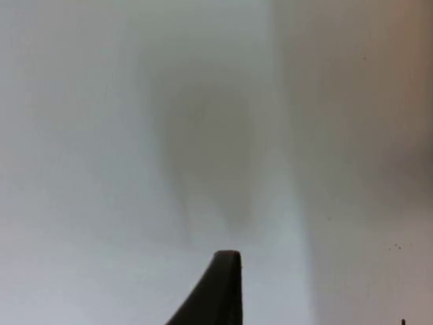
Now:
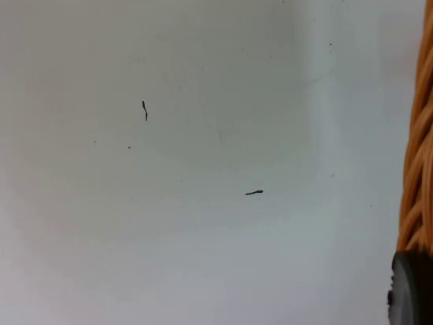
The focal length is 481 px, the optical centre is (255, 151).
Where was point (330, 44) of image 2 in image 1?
out of view
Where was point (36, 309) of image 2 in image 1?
out of view
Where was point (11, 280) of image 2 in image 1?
out of view
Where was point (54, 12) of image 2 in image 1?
[242, 178]
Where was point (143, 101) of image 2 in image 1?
[404, 321]
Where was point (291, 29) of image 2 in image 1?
out of view
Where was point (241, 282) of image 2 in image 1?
out of view
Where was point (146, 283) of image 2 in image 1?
out of view
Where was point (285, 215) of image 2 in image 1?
out of view
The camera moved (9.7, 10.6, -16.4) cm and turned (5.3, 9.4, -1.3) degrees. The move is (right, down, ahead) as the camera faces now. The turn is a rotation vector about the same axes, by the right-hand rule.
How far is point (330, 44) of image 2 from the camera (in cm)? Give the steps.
In image 1: out of view, so can't triangulate
Depth by eye ≈ 37.0 cm
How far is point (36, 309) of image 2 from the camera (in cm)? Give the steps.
In image 1: out of view, so can't triangulate
Depth by eye ≈ 31.9 cm
